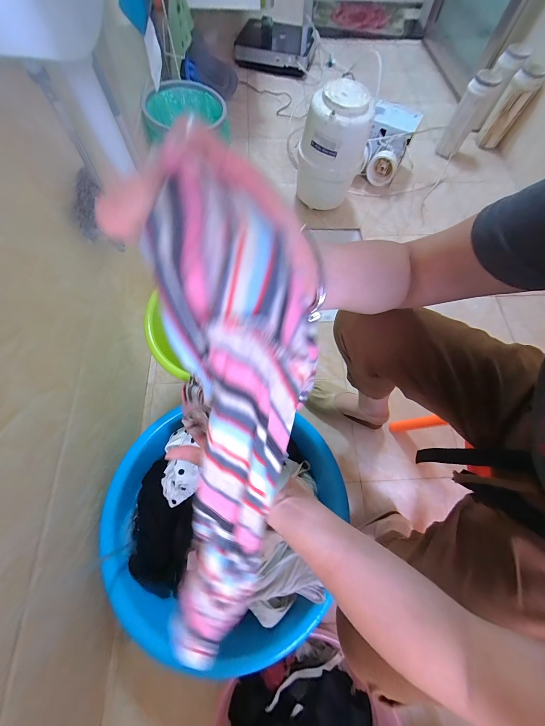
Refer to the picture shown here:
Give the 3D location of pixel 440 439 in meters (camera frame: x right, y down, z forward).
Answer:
(0.481, 0.220, 0.746)

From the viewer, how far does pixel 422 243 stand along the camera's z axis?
298mm

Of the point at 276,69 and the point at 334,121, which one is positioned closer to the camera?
the point at 334,121

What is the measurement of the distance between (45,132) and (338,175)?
0.784 metres

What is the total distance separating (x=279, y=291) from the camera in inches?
4.69

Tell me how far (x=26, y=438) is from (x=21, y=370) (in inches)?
4.04

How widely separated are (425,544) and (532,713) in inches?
6.74

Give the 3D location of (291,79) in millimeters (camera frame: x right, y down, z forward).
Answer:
(92, -1381, 1268)

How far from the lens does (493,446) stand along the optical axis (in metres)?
0.406

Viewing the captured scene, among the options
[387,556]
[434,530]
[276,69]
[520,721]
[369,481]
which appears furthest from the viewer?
[276,69]

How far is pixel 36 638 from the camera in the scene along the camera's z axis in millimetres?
414

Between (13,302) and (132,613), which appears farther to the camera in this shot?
(132,613)

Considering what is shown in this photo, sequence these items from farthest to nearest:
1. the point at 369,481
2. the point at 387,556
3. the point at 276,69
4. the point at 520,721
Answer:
the point at 276,69 > the point at 369,481 > the point at 387,556 > the point at 520,721

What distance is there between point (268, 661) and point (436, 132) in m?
1.771

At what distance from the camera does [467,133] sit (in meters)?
1.162

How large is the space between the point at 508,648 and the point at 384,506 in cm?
52.7

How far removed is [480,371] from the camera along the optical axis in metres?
0.375

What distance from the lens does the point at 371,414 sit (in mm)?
684

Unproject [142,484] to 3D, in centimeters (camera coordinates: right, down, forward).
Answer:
(-30.1, 28.1, 60.2)

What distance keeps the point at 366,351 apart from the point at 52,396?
523mm

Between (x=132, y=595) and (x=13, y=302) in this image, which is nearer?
(x=13, y=302)

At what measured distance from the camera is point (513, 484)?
36.8cm

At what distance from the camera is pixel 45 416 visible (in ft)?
1.378
